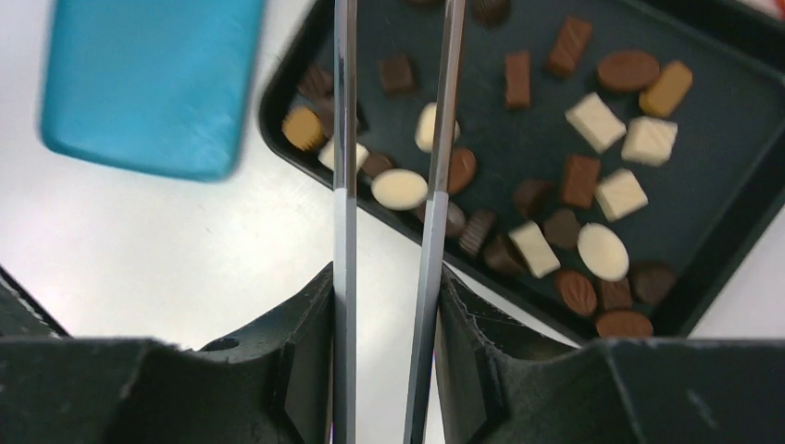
Prompt: If the arm carries something sideways from the small brown square at <396, 73> to the chocolate at <573, 37>, which direction does it move across the picture, left or right?
1. right 2. left
Response: 1. right

Prompt: Which way should I push the small brown square at <396, 73> to get it farther from the chocolate at <573, 37>: left or right, from the camera's view?
1. right 2. left
Response: 2. left

Prompt: To move the black tray at <715, 189> off the picture by the shortest route, should it be slid left or right?
1. right 2. left
Response: 1. right

Prompt: If you counted objects on each side of the photo's vertical midline, which side's count, left or right, would include the black tray at <715, 189>?
1. left 2. right
Response: 2. right

